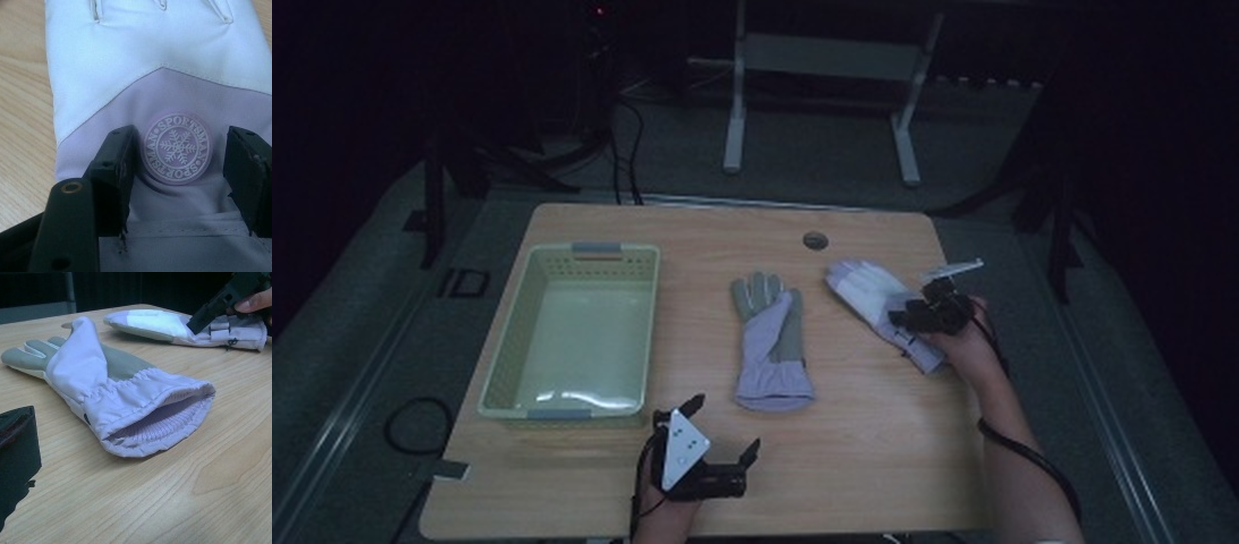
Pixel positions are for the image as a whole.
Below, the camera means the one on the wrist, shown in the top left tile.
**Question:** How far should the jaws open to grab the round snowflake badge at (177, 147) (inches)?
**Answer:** 1.1 inches

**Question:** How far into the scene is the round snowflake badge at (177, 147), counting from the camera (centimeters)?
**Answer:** 9.8 centimeters

